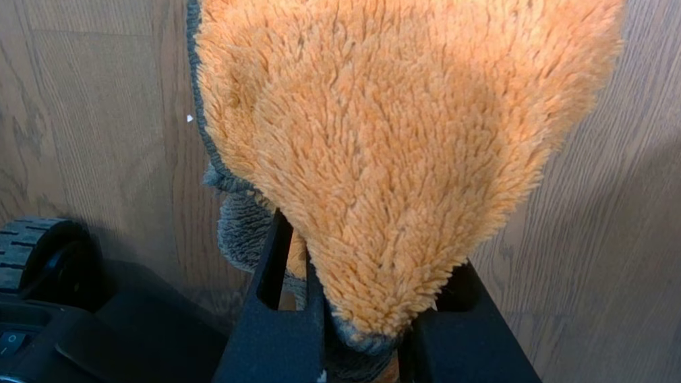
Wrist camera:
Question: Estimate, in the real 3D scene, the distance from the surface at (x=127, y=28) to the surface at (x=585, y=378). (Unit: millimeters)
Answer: 675

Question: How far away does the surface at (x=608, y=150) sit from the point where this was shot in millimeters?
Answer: 432

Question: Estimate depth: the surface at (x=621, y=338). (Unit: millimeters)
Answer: 539

